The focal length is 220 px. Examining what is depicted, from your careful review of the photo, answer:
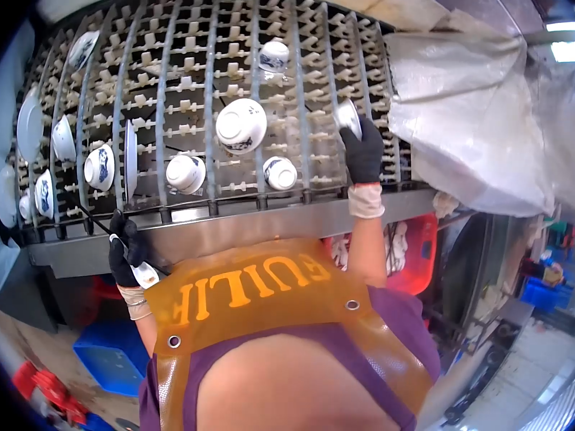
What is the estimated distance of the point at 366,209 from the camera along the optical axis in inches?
14.65

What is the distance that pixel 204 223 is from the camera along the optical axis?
0.402 meters

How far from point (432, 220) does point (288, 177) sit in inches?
27.02

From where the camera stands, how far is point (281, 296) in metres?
0.219

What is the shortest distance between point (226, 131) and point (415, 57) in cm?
65.1

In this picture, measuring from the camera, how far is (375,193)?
14.22 inches

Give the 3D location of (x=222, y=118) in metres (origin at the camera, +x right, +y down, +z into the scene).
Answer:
(-0.127, -0.183, 0.382)

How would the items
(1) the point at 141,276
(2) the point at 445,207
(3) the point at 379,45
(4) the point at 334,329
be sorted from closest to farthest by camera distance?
(4) the point at 334,329, (1) the point at 141,276, (3) the point at 379,45, (2) the point at 445,207

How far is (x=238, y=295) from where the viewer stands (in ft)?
0.724

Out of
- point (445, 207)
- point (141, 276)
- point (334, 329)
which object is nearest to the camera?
point (334, 329)

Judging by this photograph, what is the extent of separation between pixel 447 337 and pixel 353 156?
2.103m

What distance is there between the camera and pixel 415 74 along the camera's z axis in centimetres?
51.2

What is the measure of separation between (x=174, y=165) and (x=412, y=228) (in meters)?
0.969

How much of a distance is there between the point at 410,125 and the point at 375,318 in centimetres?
55.3

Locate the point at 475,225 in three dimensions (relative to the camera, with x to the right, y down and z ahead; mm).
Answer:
(1396, 76, 1209)

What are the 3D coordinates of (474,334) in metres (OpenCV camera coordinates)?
(1.592, 1.052, 1.173)

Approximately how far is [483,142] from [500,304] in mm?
1890

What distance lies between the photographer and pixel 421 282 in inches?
32.29

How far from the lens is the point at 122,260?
0.959 feet

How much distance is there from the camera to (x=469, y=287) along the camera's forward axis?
1251mm

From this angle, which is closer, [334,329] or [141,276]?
[334,329]

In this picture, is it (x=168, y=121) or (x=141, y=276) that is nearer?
(x=141, y=276)

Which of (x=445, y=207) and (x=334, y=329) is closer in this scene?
(x=334, y=329)
